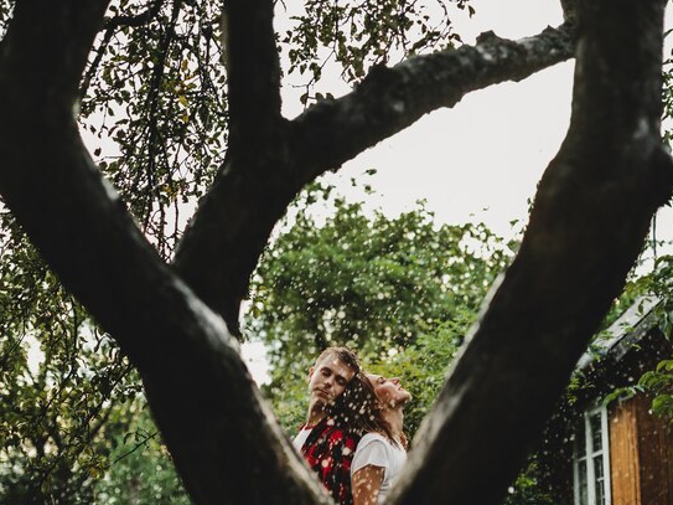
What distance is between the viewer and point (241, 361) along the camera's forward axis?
7.52 feet

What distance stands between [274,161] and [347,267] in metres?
27.1

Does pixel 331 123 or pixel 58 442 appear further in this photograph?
pixel 58 442

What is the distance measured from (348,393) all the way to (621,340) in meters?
10.8

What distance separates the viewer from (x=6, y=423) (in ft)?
21.3

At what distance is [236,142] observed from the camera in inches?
103

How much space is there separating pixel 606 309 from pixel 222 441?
1.14m

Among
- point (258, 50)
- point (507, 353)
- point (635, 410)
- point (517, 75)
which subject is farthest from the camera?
point (635, 410)

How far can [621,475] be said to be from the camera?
14199 mm

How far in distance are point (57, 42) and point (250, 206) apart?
74 centimetres

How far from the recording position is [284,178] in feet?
8.53

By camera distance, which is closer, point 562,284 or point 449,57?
point 562,284

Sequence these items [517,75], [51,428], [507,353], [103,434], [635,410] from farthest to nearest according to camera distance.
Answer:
1. [103,434]
2. [635,410]
3. [51,428]
4. [517,75]
5. [507,353]

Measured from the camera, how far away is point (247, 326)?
6352 millimetres

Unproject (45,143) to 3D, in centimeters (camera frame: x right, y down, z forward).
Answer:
(-79, -30, 217)

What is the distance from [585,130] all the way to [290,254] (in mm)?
27473

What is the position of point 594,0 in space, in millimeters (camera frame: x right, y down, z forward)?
(791, -772, 2451)

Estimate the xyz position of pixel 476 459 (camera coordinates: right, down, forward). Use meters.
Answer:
(0.37, 0.55, 2.12)

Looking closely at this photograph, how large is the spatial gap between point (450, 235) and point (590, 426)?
15.5m

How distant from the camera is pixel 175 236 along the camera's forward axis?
5.82 metres

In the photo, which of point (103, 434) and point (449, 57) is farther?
point (103, 434)

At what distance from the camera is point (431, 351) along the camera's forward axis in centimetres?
1608

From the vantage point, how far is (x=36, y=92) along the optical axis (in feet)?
7.15
